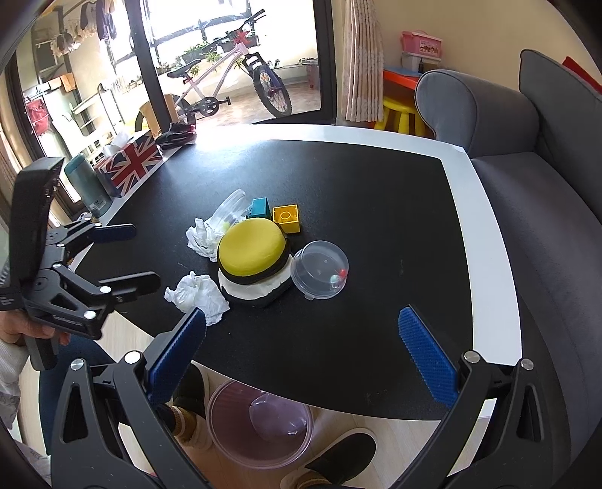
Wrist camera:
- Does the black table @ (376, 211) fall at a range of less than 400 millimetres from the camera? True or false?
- true
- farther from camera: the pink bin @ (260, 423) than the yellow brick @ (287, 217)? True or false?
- true
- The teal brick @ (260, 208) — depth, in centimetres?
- 28.5 centimetres
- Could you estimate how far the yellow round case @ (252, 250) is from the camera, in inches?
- 8.8 inches
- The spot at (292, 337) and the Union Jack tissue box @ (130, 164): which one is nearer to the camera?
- the spot at (292, 337)
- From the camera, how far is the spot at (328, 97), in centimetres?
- 134.1 centimetres
